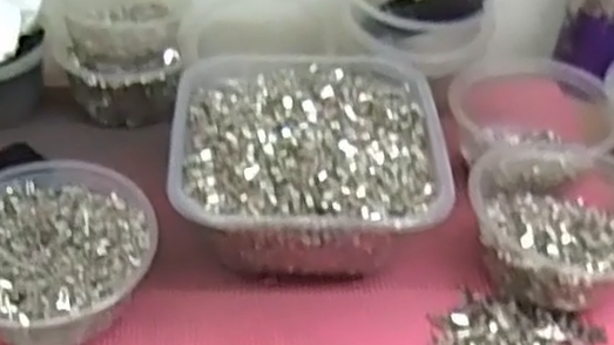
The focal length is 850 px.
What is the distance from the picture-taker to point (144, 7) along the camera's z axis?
677mm

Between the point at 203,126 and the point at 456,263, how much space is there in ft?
0.63

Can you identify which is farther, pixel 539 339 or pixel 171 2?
pixel 171 2

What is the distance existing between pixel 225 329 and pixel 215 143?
0.12 meters

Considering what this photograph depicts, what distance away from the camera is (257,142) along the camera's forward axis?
0.55 metres

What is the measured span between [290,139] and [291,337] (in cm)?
12.5

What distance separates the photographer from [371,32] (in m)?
0.66

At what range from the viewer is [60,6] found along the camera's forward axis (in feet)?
2.12

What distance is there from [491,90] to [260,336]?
381 millimetres

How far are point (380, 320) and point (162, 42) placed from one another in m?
0.27

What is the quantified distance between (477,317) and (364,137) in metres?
0.13

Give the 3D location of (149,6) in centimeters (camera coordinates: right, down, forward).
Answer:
(-12.7, -13.5, 67.7)

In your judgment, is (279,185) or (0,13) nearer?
(279,185)

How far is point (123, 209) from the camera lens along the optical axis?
0.52m

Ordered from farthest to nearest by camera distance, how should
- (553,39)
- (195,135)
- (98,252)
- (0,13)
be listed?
(553,39)
(0,13)
(195,135)
(98,252)

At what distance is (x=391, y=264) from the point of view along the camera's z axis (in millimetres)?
580

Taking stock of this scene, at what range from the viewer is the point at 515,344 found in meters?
0.53

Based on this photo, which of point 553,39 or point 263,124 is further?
point 553,39

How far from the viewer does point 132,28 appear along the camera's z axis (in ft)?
2.10

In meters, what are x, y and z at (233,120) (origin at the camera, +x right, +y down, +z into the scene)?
(-0.050, -0.035, 0.570)

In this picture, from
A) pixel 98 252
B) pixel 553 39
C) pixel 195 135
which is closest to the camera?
pixel 98 252

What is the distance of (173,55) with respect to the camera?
67.8cm

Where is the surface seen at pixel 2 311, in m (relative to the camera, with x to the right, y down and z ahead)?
(-0.173, 0.080, 0.469)
